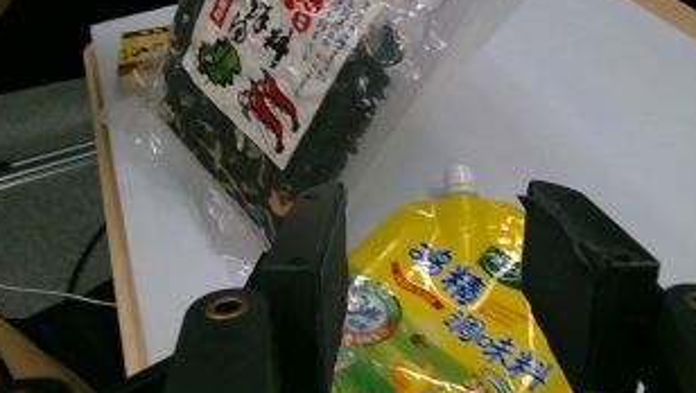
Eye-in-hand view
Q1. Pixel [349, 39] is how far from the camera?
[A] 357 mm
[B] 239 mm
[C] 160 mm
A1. B

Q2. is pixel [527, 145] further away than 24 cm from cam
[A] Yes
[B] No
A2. A

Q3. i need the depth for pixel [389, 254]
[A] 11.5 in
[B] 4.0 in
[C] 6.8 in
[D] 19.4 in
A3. A

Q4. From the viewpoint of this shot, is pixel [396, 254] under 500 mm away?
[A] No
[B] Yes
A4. B

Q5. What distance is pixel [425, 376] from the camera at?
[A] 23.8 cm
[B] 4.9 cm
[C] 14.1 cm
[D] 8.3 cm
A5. A

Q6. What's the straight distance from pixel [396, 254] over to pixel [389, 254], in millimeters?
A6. 4 mm

